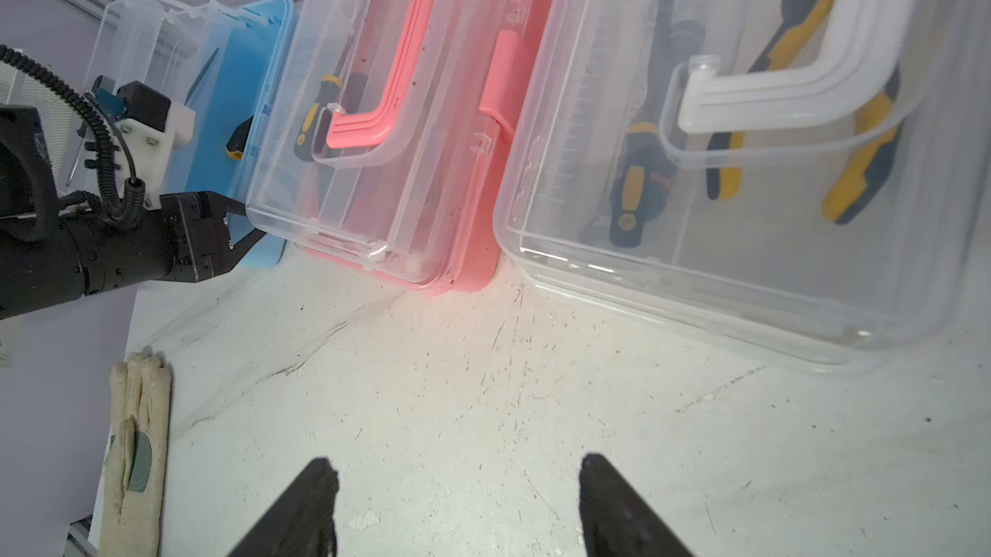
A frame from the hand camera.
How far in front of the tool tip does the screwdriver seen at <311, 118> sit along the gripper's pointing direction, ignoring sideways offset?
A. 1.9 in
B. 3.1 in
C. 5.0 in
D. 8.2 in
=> D.
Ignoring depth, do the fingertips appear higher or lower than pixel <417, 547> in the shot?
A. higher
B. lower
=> A.
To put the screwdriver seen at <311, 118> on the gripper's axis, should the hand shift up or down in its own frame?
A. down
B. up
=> B.
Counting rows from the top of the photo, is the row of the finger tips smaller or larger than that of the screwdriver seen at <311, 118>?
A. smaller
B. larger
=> B.
